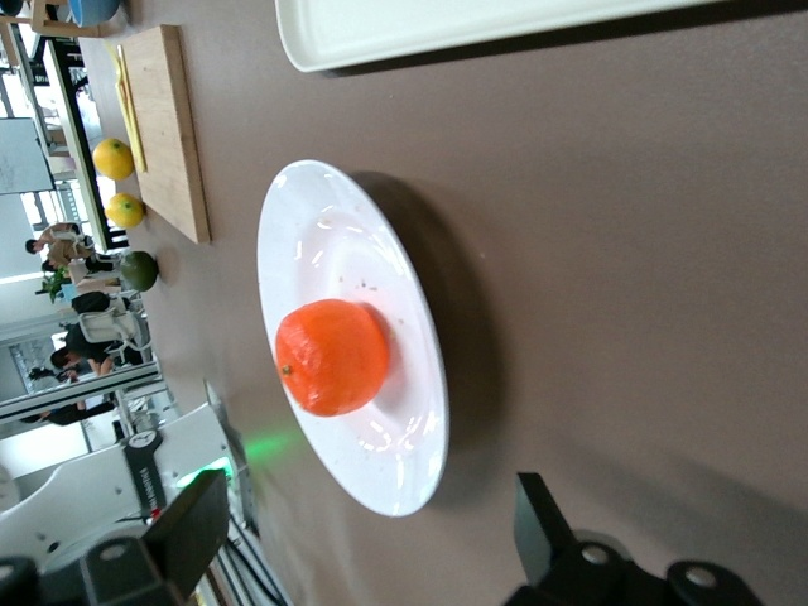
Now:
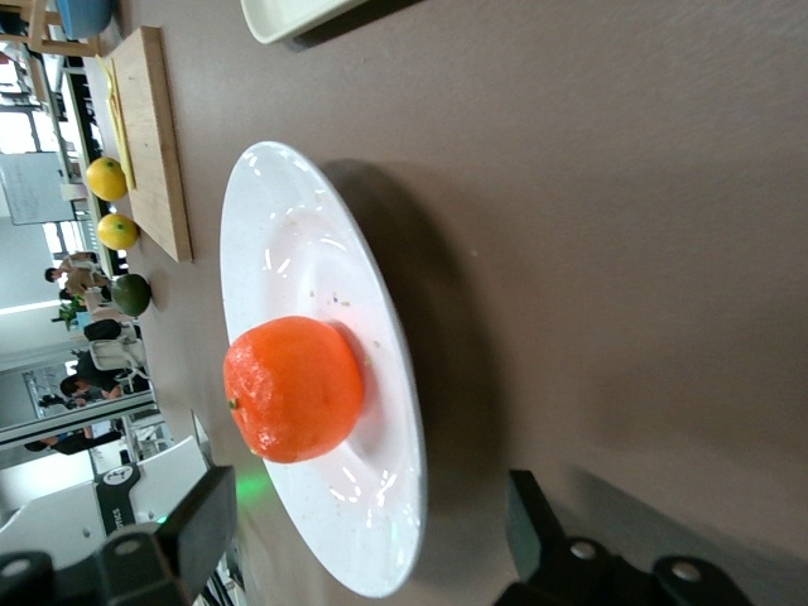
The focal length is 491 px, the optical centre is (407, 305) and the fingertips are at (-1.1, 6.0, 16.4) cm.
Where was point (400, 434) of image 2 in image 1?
[420, 393]
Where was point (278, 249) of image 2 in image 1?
[310, 242]
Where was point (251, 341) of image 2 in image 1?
[301, 320]
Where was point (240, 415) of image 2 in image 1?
[291, 379]
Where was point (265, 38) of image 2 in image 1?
[303, 68]
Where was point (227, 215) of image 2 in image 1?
[267, 212]
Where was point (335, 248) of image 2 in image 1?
[364, 243]
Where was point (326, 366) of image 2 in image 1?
[361, 339]
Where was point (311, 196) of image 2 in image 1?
[348, 202]
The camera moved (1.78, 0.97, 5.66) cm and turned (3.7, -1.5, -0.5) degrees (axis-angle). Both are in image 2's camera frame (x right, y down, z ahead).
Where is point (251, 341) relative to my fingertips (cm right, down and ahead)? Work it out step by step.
In image 1: (301, 320)
Lens distortion: small
Without the rotation = (301, 320) rotated by (-3.7, 1.5, 0.5) degrees = (314, 351)
Shift in x = 314 − 251 = 63 px
Pixels from centre = 314 − 407 = -93 px
Depth = (focal length × move right − pixels from centre × move ahead) ÷ shift = (491 × 1.78 − (-93) × 5.66) ÷ 63 = (873.98 − (-526.38)) ÷ 63 = 1400.36 ÷ 63 = 22.2 cm
Right of the camera = (x − centre x) × depth ÷ focal length = (251 − 407) × 22.2 ÷ 491 = -7.1 cm
Down from the camera = (y − centre y) × depth ÷ focal length = (341 − 305) × 22.2 ÷ 491 = 1.6 cm
Offset = (right, down, depth) − fingertips = (-7.1, 1.6, 22.2) − (-1.1, 6.0, 16.4) = (-6.0, -4.4, 5.8) cm
If I closed now, would that point be between the fingertips? no
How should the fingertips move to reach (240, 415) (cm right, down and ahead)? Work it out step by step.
In image 1: (291, 379)
Lens distortion: small
Without the rotation = (291, 379) rotated by (-3.7, 1.5, 0.5) degrees = (302, 410)
Shift in x = 302 − 240 = 62 px
Pixels from centre = 302 − 407 = -105 px
Depth = (focal length × move right − pixels from centre × move ahead) ÷ shift = (491 × 1.78 − (-105) × 5.66) ÷ 62 = (873.98 − (-594.3)) ÷ 62 = 1468.28 ÷ 62 = 23.7 cm
Right of the camera = (x − centre x) × depth ÷ focal length = (240 − 407) × 23.7 ÷ 491 = -8.1 cm
Down from the camera = (y − centre y) × depth ÷ focal length = (415 − 305) × 23.7 ÷ 491 = 5.3 cm
Offset = (right, down, depth) − fingertips = (-8.1, 5.3, 23.7) − (-1.1, 6.0, 16.4) = (-7.0, -0.7, 7.3) cm
If I closed now, would that point be between the fingertips? no
